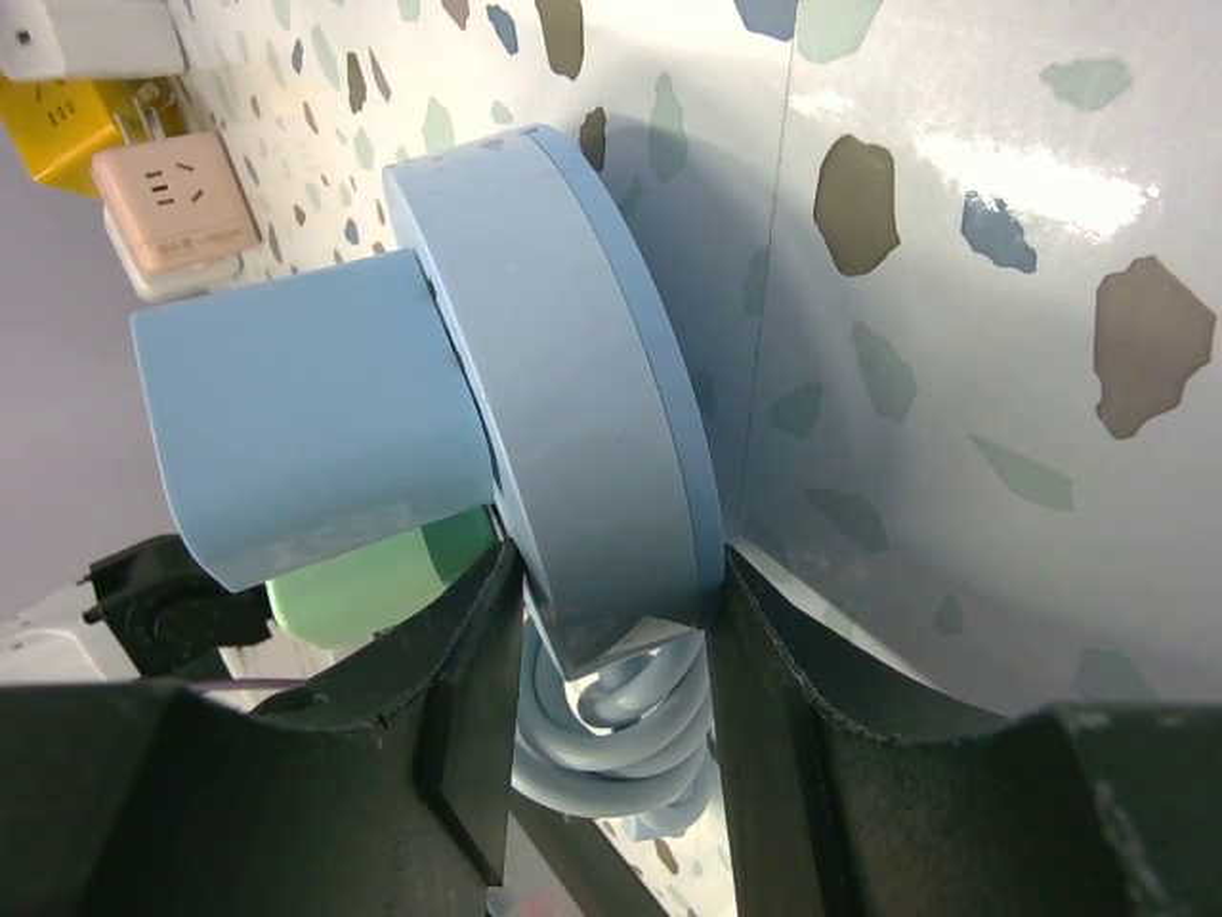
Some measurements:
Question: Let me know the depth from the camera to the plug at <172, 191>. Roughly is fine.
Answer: 36 centimetres.

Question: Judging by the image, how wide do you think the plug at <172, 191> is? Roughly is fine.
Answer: 6 centimetres.

